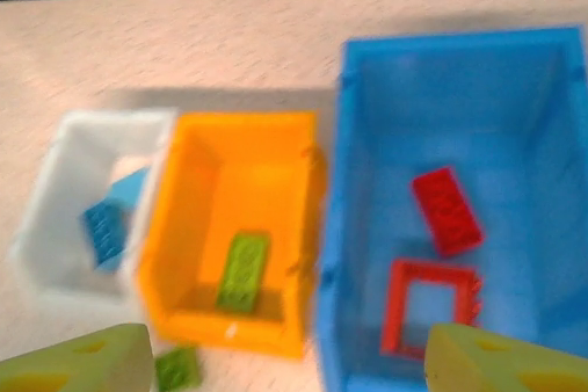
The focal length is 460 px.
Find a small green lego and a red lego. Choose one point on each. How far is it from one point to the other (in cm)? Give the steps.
Small green lego: at (178, 367), depth ≈ 35.6 cm
Red lego: at (448, 213), depth ≈ 34.6 cm
Difference in the image plane ≈ 24.1 cm
Depth difference = 35.6 - 34.6 = 1.0 cm
Total distance = √(difference in the image plane² + depth difference²) = √(24.1² + 1.0²) = 24.1 cm
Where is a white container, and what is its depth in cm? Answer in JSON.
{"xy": [51, 256], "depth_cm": 40.8}
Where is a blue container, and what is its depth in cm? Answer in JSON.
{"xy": [494, 103], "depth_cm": 34.6}
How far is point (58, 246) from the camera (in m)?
0.415
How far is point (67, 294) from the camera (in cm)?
38.0
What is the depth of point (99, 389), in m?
0.068
